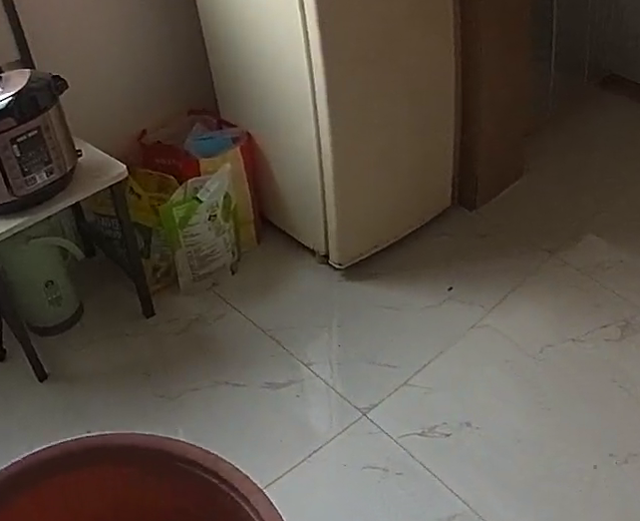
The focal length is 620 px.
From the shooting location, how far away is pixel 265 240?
174.8 centimetres

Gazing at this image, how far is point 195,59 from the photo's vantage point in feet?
5.603

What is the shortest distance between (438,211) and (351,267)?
336 mm

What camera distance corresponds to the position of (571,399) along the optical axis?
1.280 metres

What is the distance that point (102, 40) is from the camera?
58.84 inches

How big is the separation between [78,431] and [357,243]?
83.1cm

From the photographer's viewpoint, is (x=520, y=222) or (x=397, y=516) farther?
(x=520, y=222)

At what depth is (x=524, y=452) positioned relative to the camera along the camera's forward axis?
1.178 meters

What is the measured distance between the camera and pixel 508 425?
4.048 feet

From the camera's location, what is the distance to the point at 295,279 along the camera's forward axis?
1608 millimetres

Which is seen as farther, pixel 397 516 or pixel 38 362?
pixel 38 362

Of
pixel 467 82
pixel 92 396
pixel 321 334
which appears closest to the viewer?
pixel 92 396

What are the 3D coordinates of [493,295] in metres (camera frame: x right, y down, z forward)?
(0.454, 0.076, 1.546)

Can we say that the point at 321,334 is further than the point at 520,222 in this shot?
No

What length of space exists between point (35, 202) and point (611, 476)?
1.325 m

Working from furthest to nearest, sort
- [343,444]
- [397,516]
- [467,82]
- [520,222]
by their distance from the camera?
1. [520,222]
2. [467,82]
3. [343,444]
4. [397,516]

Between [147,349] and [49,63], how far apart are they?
0.785 m

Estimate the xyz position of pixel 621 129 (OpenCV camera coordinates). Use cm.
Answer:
(128.6, -57.0, 230.4)

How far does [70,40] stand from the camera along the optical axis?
1434 millimetres

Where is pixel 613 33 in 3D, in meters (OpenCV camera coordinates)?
(1.425, -1.063, 2.488)

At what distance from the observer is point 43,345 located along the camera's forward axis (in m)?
1.442

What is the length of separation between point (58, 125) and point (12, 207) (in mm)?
198

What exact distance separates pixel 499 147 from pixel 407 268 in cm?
51.4
